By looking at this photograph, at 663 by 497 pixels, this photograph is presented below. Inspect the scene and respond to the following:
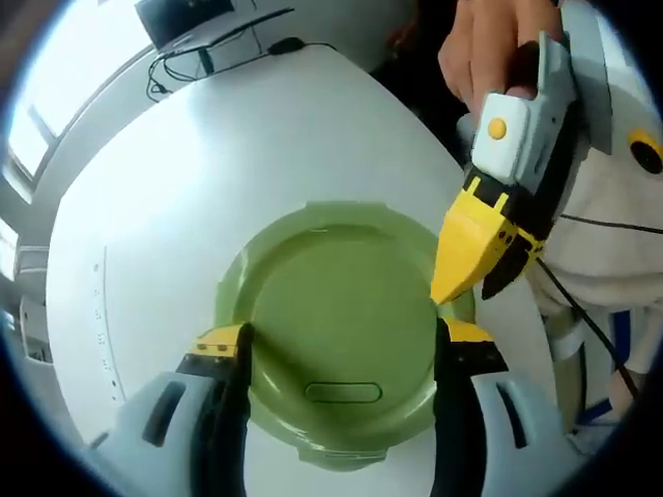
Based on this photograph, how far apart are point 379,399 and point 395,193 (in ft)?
0.66

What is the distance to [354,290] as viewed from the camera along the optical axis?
12.7 centimetres

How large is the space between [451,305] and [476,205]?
0.07 meters

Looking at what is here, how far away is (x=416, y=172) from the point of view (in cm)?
24.7

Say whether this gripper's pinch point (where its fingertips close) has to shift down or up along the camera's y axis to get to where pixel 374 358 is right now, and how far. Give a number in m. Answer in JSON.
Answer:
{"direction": "down", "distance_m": 0.020}

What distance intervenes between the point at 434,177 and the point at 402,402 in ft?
0.78

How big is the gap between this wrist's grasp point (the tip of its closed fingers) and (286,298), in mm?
32

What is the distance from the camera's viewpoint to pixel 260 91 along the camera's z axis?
330mm

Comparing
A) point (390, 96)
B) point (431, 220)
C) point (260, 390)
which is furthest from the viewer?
point (390, 96)

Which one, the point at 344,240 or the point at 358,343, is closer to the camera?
the point at 358,343

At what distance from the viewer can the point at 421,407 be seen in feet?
0.30

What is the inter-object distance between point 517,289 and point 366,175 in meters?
0.23

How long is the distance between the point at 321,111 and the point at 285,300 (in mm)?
284

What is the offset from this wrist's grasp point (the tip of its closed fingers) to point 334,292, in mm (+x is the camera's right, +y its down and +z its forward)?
(0, -18, 2)

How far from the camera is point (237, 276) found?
4.90 inches

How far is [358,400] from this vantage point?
0.10 metres

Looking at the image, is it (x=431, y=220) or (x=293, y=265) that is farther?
(x=431, y=220)

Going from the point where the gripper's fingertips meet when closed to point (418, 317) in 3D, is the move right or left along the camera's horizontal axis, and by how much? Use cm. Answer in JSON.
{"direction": "right", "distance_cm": 5.0}

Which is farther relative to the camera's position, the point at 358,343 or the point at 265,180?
the point at 265,180

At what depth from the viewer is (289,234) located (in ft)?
0.45

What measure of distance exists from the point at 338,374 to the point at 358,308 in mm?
42

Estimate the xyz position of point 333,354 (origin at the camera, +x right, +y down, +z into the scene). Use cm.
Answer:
(-0.3, 6.7, 11.2)

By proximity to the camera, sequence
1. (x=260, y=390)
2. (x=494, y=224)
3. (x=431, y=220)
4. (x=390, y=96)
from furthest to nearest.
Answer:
(x=390, y=96) > (x=431, y=220) > (x=260, y=390) > (x=494, y=224)

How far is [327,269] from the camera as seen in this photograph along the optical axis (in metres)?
0.13

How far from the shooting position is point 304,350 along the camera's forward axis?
0.371 ft

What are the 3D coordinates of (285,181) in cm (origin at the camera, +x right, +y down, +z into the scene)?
(-6.2, -6.3, 24.3)

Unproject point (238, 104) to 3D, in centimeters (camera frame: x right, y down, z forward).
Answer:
(-18.3, -24.2, 31.7)
